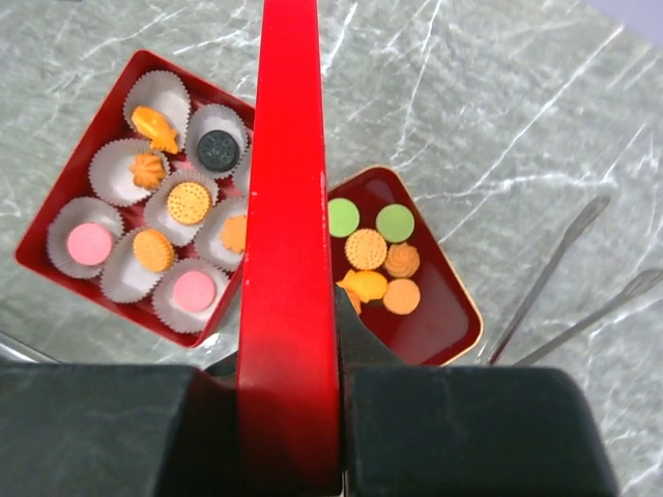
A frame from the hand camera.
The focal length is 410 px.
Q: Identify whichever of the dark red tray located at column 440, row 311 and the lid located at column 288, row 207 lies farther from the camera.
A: The dark red tray
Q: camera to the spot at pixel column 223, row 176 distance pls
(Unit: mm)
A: 449 millimeters
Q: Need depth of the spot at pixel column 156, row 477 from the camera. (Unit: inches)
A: 1.1 inches
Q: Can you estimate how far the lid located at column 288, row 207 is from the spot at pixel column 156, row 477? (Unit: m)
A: 0.055 meters
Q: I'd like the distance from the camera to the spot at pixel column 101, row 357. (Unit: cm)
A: 44.7 centimeters
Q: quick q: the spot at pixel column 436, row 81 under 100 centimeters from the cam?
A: Yes
